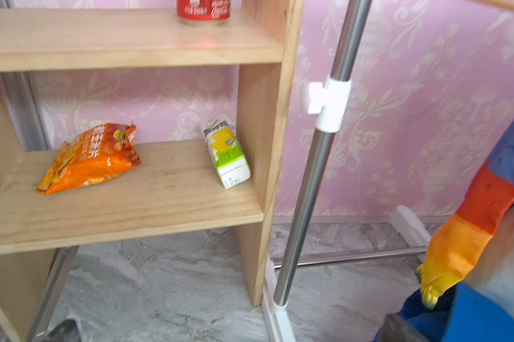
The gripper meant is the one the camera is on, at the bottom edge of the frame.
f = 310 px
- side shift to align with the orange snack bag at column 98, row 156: 0.19 m to the left
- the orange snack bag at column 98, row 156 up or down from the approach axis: down
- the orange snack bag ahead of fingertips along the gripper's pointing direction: 0.33 m
